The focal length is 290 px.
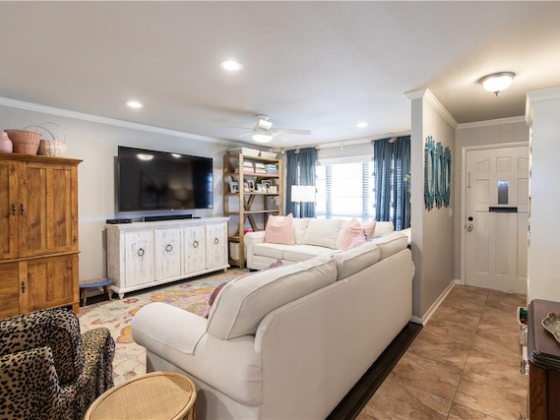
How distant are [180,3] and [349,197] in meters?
4.51

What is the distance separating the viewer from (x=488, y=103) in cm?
334

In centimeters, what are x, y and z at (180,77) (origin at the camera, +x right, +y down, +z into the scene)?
(-88, -119, 267)

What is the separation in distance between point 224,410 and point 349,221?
12.0ft

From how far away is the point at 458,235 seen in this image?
4.39 m

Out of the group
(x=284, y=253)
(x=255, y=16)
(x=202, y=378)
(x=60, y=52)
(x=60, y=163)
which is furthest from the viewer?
(x=284, y=253)

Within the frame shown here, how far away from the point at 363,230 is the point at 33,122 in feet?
14.4

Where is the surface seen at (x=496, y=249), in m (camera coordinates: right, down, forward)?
(3.11, 0.56, 4.11)

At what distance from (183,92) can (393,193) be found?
3556 millimetres

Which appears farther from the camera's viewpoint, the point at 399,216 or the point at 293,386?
the point at 399,216

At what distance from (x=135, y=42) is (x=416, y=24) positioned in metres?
1.88

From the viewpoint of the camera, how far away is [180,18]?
70.4 inches

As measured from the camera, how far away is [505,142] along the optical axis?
397 cm

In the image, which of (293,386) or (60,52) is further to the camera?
(60,52)

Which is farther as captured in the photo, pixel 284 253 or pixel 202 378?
pixel 284 253

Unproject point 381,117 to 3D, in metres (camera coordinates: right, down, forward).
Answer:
(1.39, -1.26, 3.97)

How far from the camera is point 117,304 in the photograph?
3711mm

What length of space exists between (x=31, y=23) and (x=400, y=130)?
4.56 meters

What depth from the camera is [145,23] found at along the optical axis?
1852mm

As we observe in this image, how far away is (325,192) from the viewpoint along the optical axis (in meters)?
5.95

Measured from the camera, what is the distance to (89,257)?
4.00 m

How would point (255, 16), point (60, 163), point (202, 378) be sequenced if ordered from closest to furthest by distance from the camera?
point (202, 378), point (255, 16), point (60, 163)

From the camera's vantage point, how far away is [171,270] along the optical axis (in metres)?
4.38
